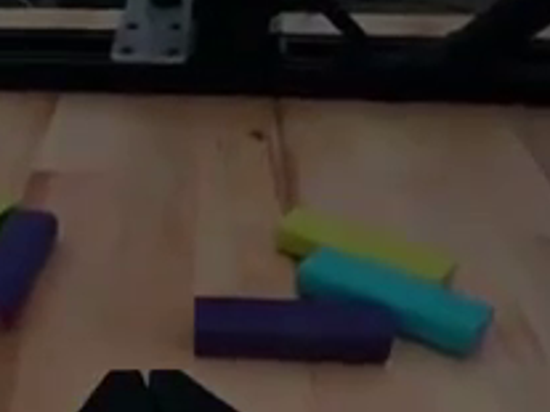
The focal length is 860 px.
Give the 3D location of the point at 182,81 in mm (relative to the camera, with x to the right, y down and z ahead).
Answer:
(-62, -82, 572)

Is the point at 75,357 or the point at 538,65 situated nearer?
the point at 75,357

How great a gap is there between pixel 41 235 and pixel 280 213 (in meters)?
0.126

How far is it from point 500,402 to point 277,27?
32.0 centimetres

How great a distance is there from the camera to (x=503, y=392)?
345mm

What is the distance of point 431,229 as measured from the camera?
0.446 metres

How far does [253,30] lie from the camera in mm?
567

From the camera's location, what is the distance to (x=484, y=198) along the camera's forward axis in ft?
1.580

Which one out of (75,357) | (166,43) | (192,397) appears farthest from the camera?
(166,43)

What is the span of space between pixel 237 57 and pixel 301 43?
0.059 meters

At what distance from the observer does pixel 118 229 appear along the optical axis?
420mm

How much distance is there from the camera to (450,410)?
0.332 m

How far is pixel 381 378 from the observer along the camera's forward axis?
343 mm

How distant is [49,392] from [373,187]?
9.00 inches

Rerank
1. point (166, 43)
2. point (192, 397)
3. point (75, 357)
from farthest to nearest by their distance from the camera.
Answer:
point (166, 43) > point (75, 357) > point (192, 397)

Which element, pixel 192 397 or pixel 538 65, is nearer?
pixel 192 397

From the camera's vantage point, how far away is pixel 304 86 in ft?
1.905

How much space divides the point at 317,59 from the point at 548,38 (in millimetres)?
151

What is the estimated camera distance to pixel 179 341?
1.145ft

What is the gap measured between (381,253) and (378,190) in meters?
0.085

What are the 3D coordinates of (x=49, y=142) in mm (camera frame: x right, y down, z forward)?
(-134, -39, 502)

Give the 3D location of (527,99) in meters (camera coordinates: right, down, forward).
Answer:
(0.152, -0.065, 0.594)
